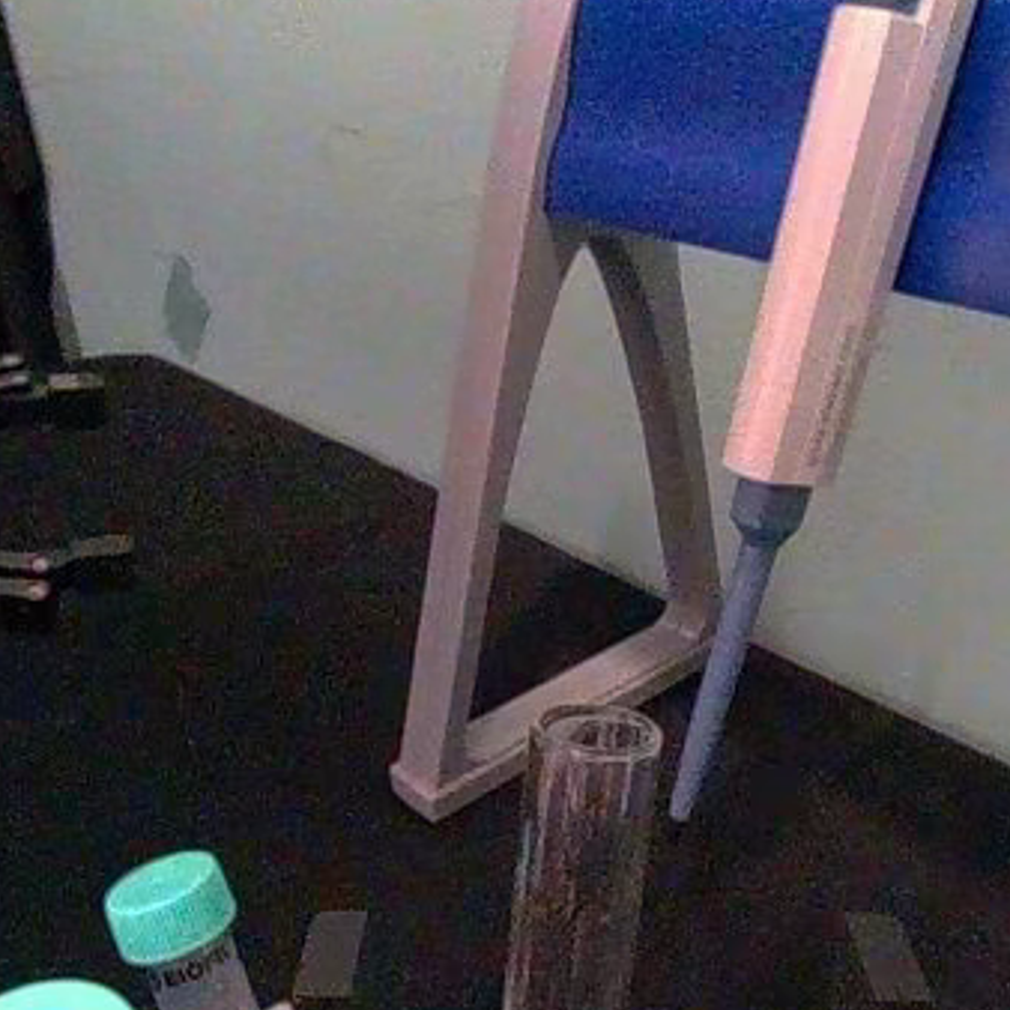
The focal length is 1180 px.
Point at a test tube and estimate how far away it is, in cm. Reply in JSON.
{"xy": [596, 754], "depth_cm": 15.3}
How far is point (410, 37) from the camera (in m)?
0.55
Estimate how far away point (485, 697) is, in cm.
48.5
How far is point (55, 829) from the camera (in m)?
0.41
